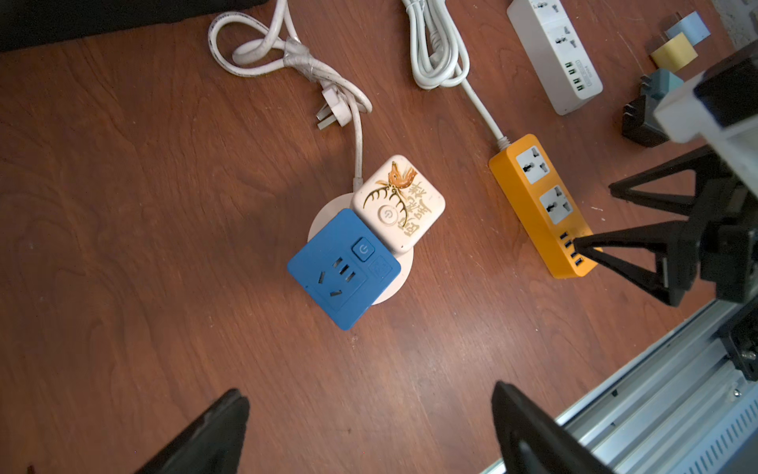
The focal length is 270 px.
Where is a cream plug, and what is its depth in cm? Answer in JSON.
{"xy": [399, 204], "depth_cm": 19.6}
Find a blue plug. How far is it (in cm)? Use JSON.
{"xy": [344, 269], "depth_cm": 18.6}
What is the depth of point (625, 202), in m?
0.359
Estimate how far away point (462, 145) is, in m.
0.319
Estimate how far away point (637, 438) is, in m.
0.305
